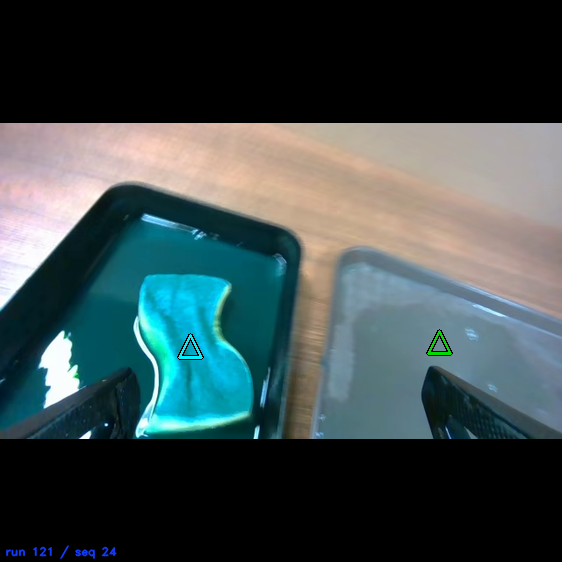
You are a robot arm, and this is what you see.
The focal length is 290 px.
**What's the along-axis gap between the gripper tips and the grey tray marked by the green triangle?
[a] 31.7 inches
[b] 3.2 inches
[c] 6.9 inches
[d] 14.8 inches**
c

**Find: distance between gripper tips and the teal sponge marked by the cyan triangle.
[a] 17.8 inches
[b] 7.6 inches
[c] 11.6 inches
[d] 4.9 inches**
d

